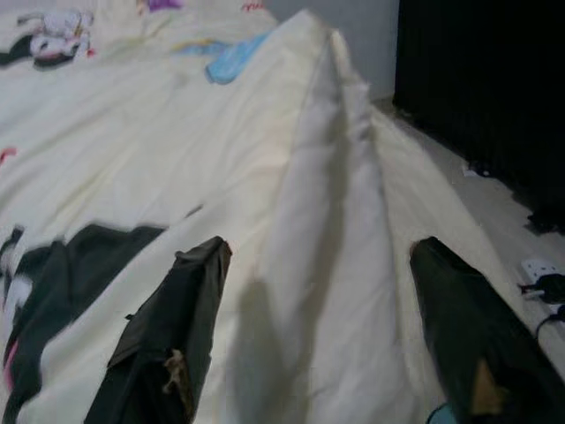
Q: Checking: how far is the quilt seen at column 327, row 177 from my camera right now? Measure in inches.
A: 7.9in
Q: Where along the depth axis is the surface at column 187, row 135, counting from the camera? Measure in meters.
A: 0.252m
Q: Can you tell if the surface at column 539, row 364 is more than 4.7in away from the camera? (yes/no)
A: no
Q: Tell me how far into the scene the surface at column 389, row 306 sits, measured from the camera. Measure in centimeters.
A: 17.7cm
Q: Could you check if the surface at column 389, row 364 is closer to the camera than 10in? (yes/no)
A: yes
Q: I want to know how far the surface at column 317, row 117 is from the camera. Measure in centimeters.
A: 22.1cm
